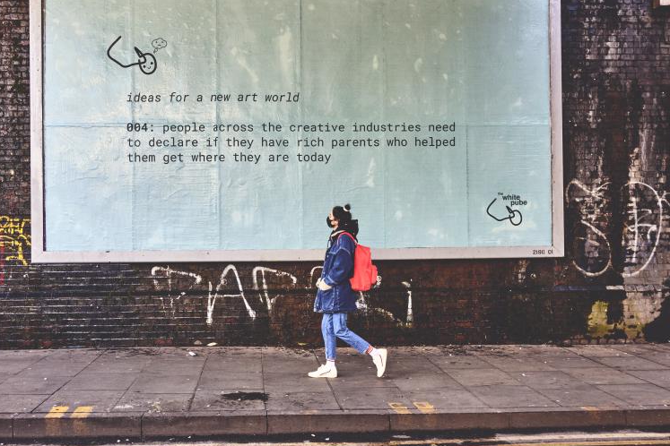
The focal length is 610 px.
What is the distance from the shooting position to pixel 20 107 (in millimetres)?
8144

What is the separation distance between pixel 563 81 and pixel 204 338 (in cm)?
624

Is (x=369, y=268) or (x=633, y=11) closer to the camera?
(x=369, y=268)

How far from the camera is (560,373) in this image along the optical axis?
711 centimetres

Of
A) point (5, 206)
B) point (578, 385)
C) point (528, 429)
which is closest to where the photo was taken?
point (528, 429)

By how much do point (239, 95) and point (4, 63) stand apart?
320 cm

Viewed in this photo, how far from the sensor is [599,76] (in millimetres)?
9047

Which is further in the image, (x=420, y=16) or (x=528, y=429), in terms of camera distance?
(x=420, y=16)

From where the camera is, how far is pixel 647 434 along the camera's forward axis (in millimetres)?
5411

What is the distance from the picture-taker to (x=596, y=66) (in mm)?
9040

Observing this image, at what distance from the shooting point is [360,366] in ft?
24.0

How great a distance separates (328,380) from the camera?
21.8 feet

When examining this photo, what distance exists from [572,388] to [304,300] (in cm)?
358

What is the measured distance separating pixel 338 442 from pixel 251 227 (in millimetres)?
3975

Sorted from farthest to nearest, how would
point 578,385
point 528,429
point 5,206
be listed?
point 5,206
point 578,385
point 528,429

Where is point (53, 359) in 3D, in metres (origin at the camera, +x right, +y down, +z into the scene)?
(-3.50, 1.70, 7.39)

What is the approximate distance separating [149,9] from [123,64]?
82 cm

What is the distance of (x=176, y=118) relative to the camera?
835cm

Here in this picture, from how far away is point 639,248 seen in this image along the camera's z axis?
29.6 feet

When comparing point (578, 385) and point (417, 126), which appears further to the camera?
point (417, 126)

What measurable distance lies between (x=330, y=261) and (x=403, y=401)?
170 centimetres

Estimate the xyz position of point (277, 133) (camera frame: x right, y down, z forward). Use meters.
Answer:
(-0.80, -1.23, 8.49)

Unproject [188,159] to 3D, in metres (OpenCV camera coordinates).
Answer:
(-2.01, -0.87, 8.34)
